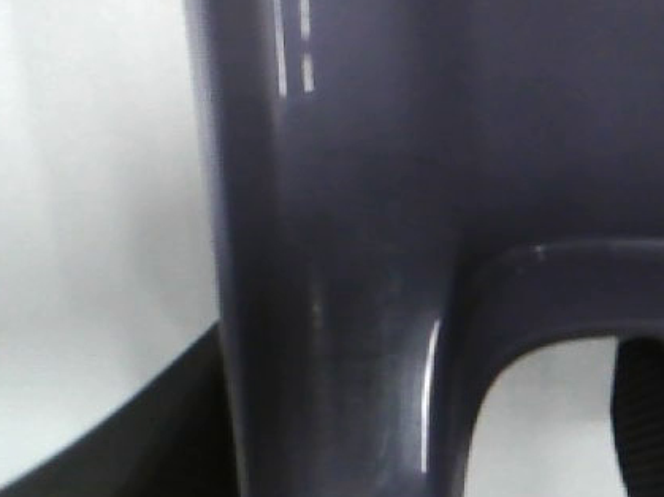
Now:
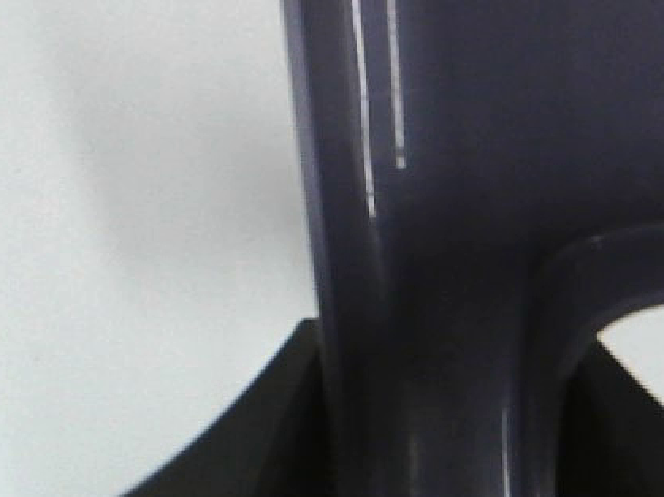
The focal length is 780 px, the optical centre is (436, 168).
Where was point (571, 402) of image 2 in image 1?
on the gripper
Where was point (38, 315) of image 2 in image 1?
out of view
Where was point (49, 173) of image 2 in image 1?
out of view
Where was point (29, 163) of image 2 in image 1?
out of view
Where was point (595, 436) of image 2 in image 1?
on the gripper
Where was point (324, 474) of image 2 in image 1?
on the gripper
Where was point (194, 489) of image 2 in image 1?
on the gripper
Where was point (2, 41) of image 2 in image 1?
out of view
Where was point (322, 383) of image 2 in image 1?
on the gripper
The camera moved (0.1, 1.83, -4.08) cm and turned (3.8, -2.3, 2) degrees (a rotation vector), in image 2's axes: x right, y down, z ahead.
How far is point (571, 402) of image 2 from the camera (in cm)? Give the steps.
Match in image 1: it moves with the camera, so can't triangulate
Estimated depth ≈ 9.8 cm
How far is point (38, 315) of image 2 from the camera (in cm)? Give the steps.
Match in image 1: out of view, so can't triangulate
Estimated depth ≈ 18.4 cm
